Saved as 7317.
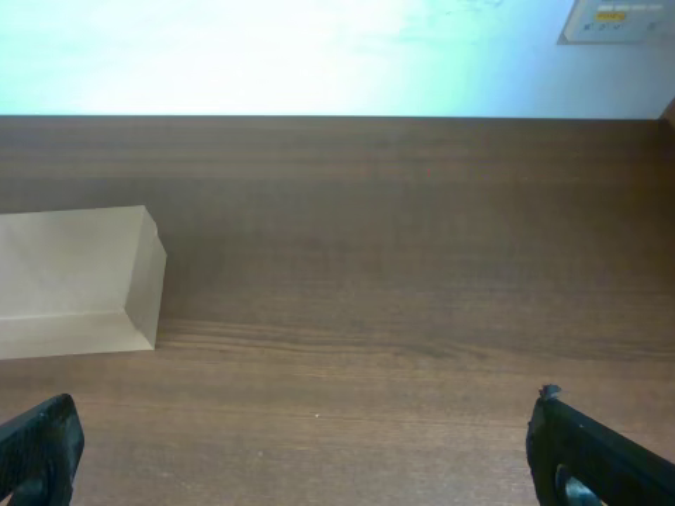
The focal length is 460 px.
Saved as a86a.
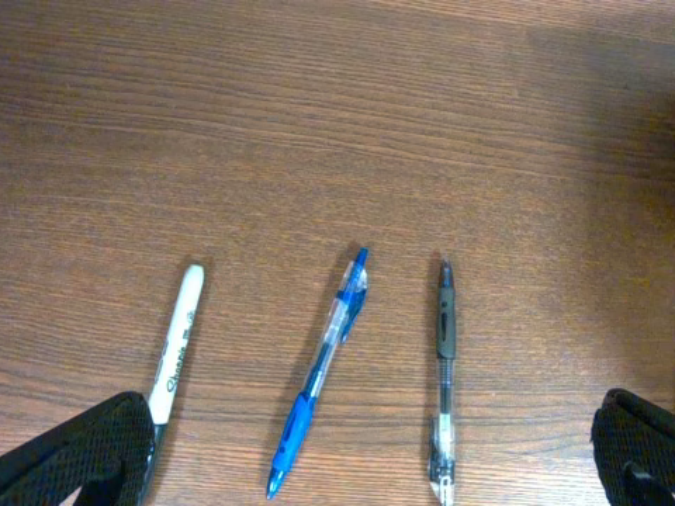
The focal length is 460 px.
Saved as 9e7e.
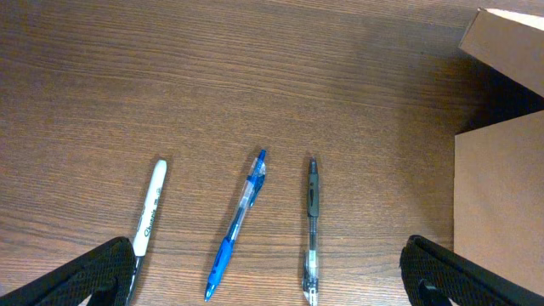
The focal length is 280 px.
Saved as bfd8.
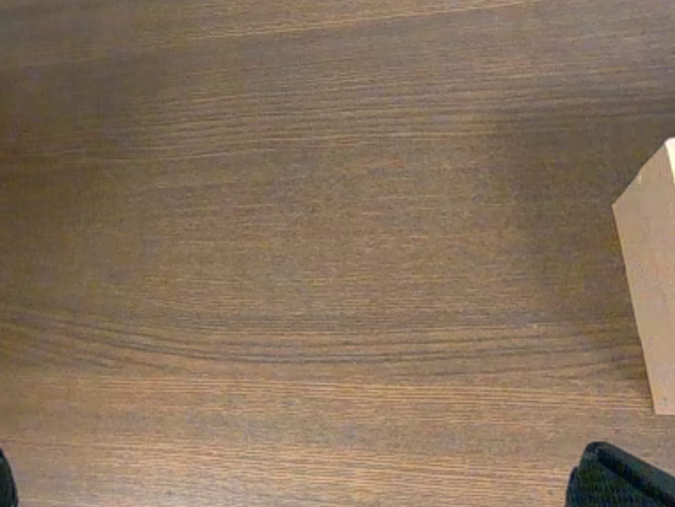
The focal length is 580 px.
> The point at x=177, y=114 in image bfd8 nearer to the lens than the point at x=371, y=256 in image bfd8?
nope
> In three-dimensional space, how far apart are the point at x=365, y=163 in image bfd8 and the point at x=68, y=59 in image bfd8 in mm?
302mm
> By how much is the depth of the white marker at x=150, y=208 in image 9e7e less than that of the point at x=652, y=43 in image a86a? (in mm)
46mm
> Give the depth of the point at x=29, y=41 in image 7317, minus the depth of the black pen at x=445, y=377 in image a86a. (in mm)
386mm
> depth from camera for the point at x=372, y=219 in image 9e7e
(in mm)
272mm
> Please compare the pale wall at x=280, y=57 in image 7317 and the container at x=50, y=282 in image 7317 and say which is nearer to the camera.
the container
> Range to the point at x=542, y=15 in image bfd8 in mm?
437mm
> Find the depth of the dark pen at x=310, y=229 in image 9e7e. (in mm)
263mm
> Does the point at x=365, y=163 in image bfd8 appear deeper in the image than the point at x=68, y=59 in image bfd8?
nope
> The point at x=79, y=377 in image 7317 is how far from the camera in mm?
485mm
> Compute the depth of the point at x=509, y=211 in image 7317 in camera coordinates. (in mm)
652mm
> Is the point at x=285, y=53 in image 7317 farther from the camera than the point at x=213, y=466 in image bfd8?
yep
